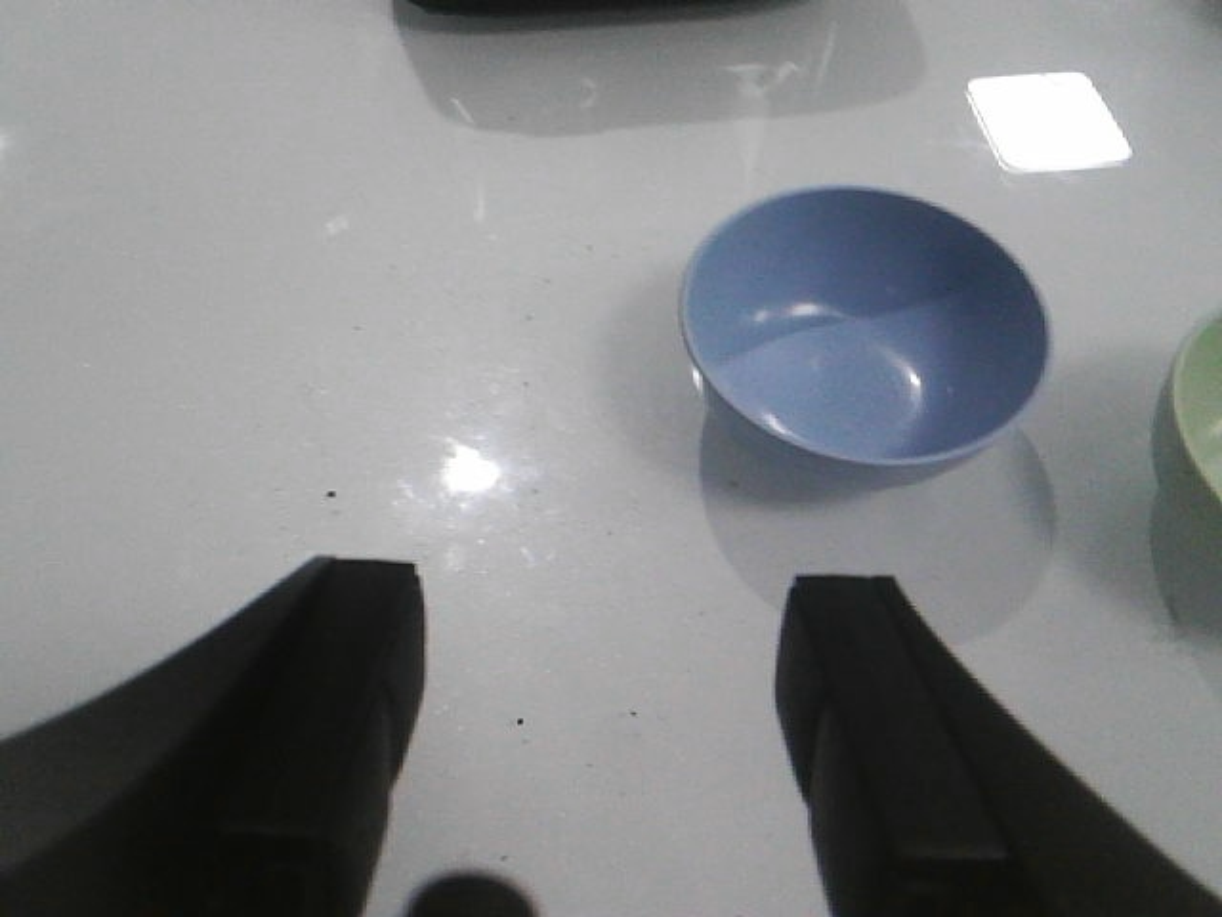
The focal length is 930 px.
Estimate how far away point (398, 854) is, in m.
0.291
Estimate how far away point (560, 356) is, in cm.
40.1
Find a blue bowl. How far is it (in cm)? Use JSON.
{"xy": [854, 319], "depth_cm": 40.5}
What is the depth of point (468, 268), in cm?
42.9
